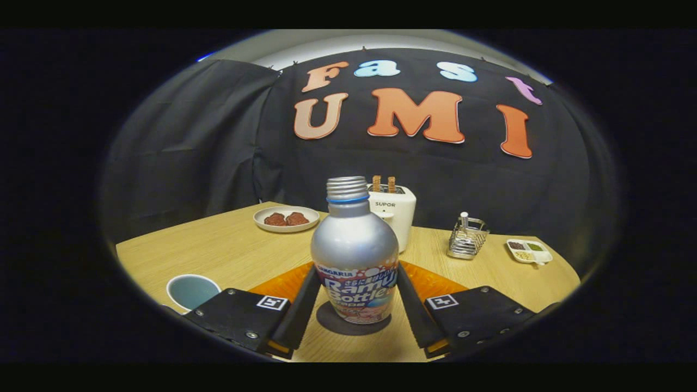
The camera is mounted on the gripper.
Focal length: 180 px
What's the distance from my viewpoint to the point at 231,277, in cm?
About 22.4 centimetres from the camera.

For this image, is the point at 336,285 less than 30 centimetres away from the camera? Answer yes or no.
Yes

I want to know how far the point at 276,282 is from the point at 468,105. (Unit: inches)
Close to 28.9 inches.

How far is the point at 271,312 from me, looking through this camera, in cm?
Around 6.3 centimetres.

